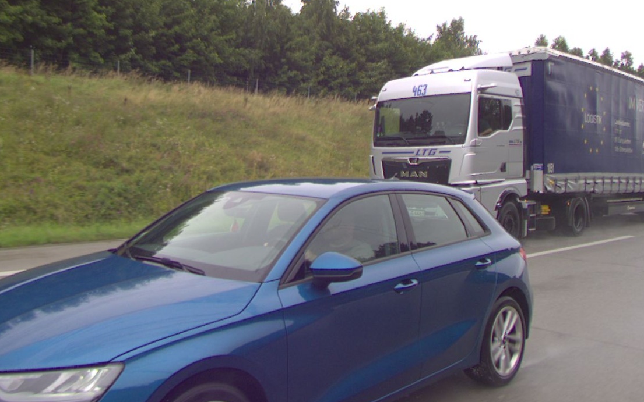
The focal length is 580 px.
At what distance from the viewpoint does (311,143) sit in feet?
92.8

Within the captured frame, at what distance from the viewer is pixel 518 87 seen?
12.2 metres

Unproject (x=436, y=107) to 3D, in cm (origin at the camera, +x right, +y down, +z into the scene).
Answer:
(267, -214, 1394)

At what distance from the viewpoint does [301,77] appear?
191 feet

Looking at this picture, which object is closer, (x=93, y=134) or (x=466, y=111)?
(x=466, y=111)

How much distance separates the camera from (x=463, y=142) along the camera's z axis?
11.2 m

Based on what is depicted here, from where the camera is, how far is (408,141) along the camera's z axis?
12.0 m

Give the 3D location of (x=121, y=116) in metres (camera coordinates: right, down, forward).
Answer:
(-7.91, -3.22, 21.95)

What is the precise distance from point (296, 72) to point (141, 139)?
98.9 feet

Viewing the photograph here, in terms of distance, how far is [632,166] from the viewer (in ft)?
55.1

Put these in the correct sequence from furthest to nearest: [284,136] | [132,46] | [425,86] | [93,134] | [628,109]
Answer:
1. [132,46]
2. [284,136]
3. [93,134]
4. [628,109]
5. [425,86]

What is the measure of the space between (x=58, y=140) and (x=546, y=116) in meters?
14.2

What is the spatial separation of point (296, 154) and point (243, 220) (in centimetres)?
2190

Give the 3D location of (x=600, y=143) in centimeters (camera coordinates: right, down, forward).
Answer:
(679, -140, 1512)

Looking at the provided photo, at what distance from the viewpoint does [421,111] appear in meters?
13.4

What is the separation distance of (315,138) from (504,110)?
17477 millimetres

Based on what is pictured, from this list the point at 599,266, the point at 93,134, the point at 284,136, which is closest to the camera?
the point at 599,266

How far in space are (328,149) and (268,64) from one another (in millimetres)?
23132

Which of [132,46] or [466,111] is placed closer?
[466,111]

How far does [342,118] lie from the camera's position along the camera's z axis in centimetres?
3525

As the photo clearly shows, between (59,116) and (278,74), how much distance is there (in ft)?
102

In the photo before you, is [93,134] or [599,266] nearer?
[599,266]

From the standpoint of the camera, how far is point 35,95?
2100 centimetres
